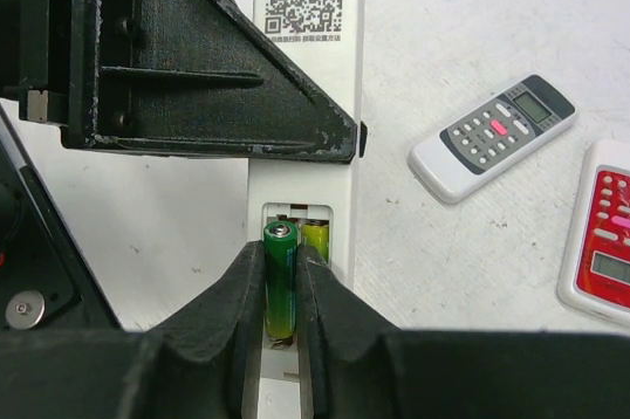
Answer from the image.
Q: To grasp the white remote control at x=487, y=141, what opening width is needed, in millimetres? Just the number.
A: 52
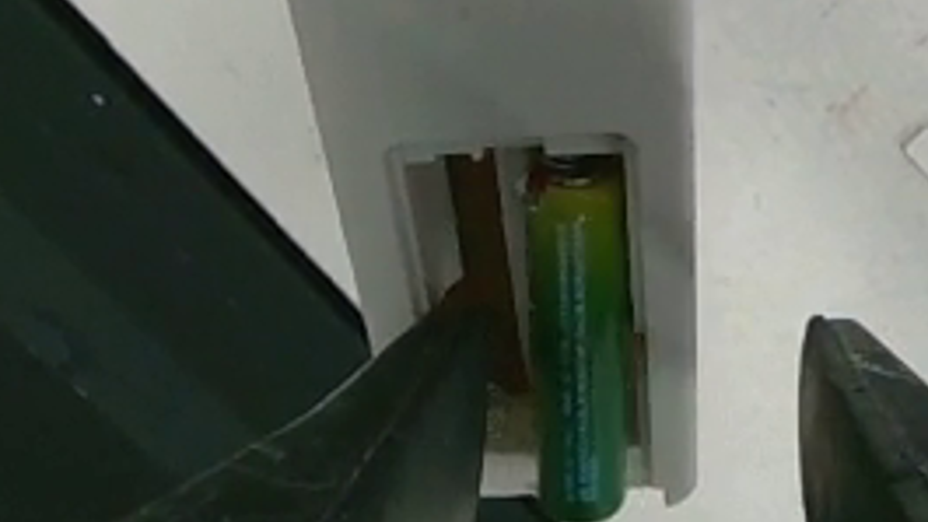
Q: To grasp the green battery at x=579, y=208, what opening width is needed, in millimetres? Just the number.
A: 11
